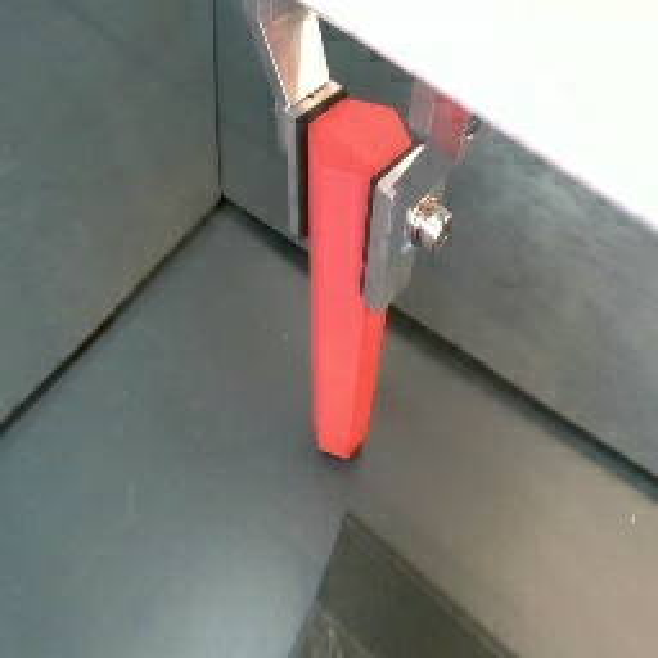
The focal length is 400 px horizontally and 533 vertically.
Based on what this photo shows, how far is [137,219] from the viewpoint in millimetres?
303

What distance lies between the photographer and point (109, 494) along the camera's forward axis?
0.774 ft

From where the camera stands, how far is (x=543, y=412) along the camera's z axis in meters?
0.258

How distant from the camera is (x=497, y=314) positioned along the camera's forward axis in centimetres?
25.7

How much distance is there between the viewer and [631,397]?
0.230 m

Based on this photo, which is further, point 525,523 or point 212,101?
point 212,101

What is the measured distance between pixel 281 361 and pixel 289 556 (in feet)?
0.320

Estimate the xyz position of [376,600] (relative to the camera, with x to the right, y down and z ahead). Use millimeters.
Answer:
(26, 95, 189)

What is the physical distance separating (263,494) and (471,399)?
0.140 m

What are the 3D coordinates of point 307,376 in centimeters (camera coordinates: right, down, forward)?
(-0.9, 2.3, 27.3)

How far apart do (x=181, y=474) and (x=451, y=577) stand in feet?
0.524

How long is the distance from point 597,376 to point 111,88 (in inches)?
14.05

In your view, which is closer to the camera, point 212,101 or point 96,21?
point 96,21

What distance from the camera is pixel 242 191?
0.337m

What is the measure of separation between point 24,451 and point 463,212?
0.302 metres

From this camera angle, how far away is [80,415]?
260mm

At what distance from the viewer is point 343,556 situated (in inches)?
7.63

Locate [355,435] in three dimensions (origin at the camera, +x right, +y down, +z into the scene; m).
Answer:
(0.019, 0.043, 0.222)

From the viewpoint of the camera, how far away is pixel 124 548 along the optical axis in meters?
0.222

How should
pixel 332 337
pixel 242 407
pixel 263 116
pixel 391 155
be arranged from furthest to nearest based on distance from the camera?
pixel 263 116, pixel 242 407, pixel 332 337, pixel 391 155

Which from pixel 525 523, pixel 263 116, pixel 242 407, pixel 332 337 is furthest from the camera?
pixel 263 116

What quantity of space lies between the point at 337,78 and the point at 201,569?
261 mm
